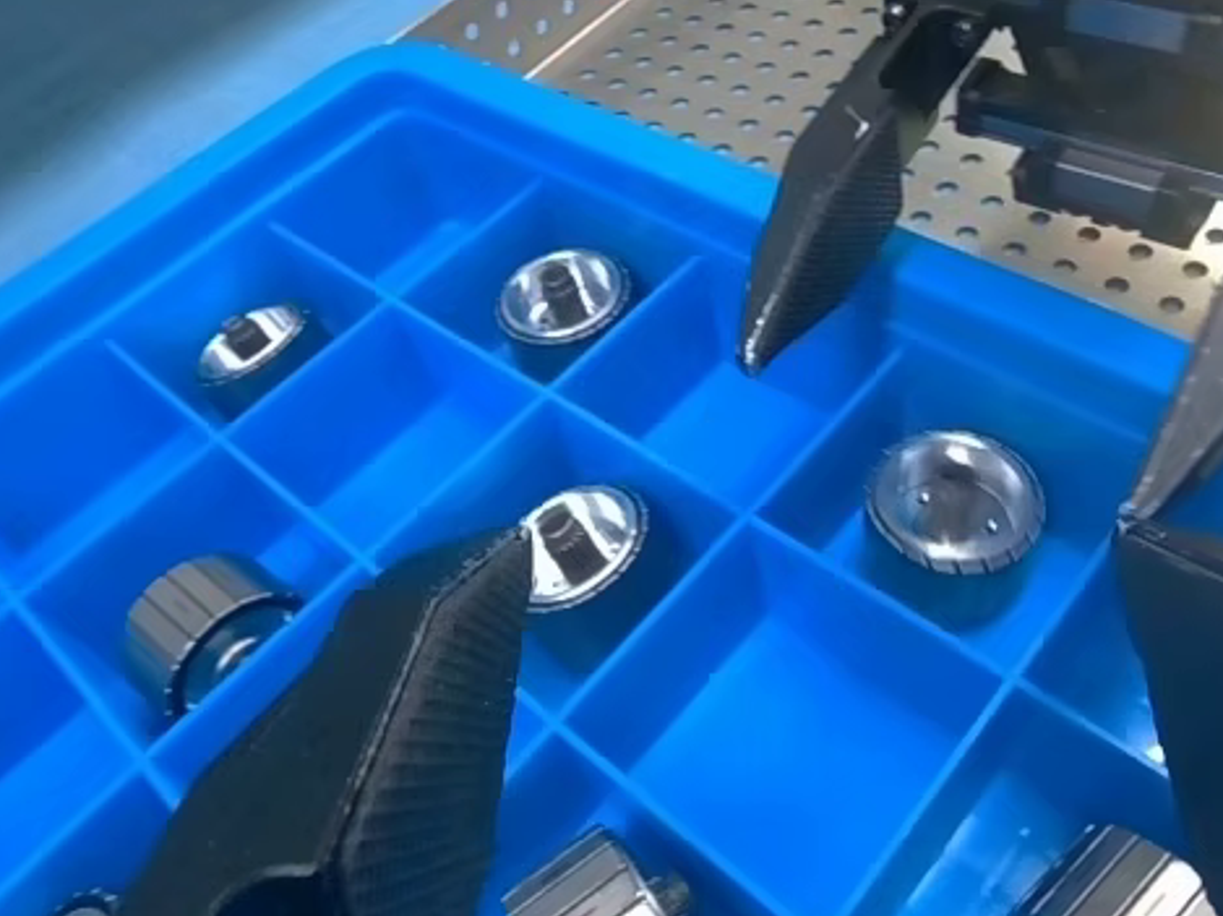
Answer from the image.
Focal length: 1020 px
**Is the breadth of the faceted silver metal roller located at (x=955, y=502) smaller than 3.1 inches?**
Yes

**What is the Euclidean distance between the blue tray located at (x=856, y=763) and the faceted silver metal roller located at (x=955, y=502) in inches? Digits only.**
2.1

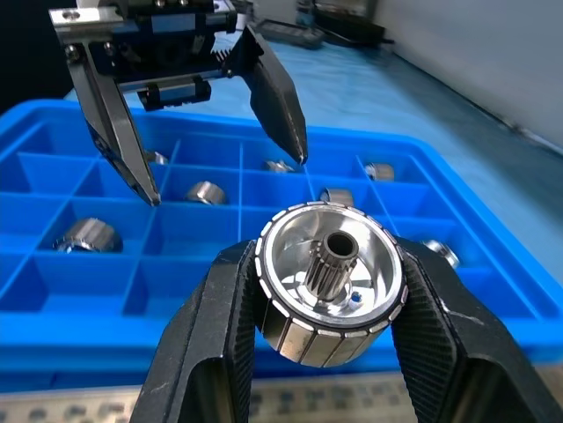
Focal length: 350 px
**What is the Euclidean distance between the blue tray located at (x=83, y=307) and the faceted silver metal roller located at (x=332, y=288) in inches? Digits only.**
6.2

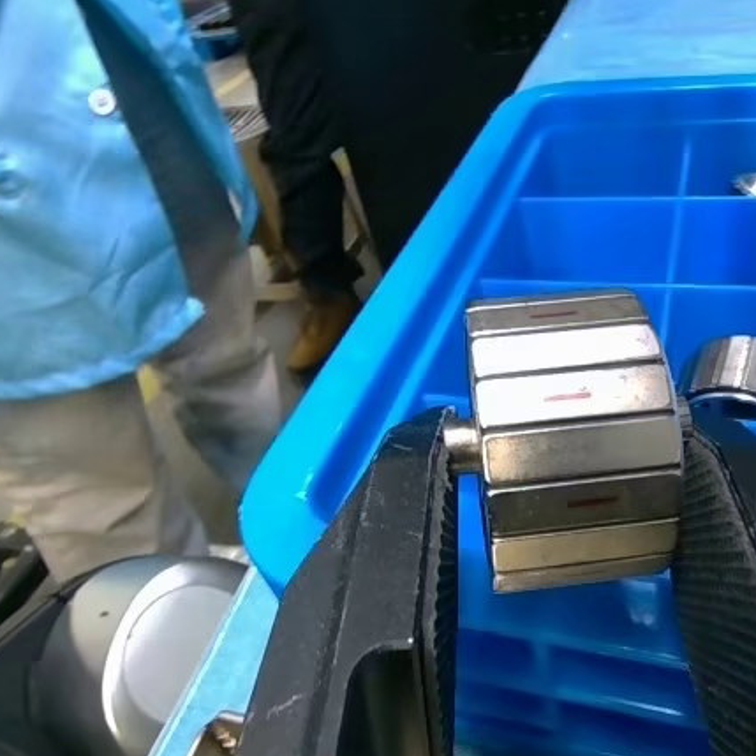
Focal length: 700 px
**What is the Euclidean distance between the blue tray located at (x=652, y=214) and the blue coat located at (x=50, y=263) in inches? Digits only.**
19.2

